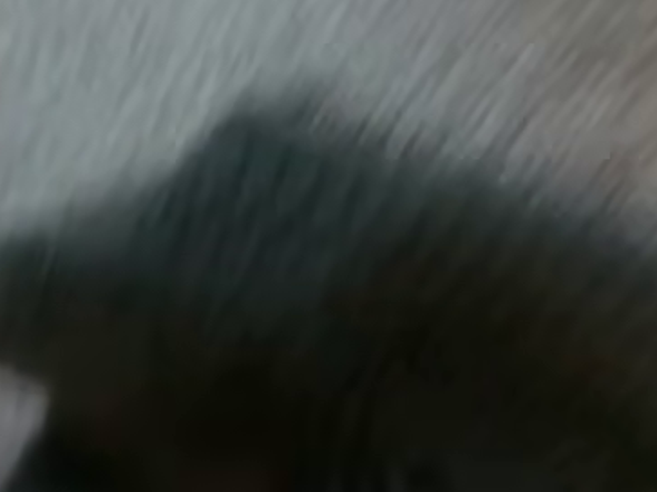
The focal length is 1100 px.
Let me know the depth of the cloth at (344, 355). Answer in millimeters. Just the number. 160
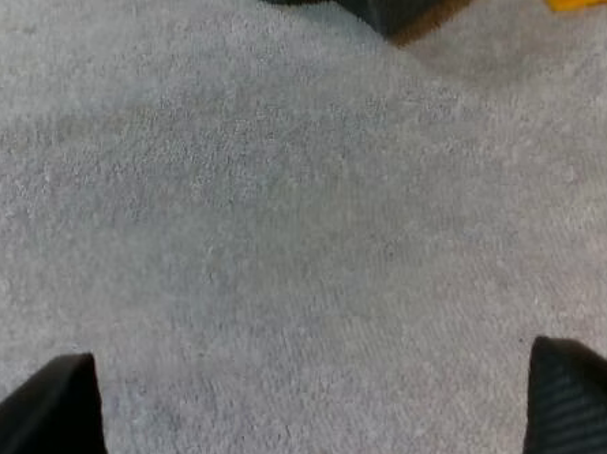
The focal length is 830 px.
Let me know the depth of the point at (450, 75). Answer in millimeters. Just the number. 379
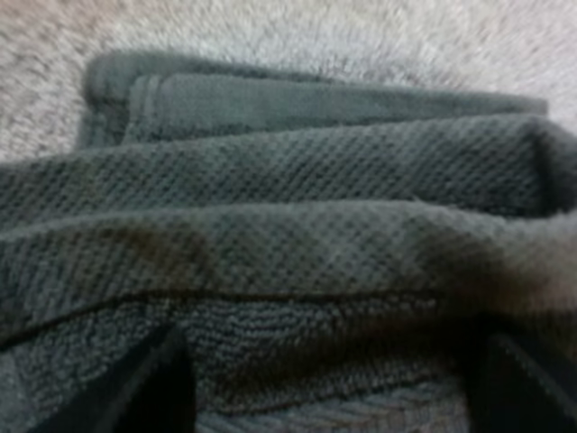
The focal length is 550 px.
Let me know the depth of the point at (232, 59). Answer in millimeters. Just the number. 143
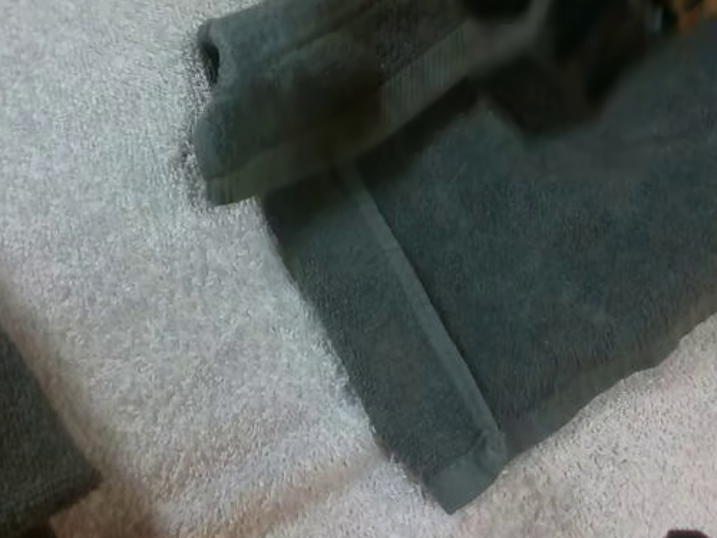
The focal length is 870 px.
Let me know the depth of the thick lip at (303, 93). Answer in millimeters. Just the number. 305
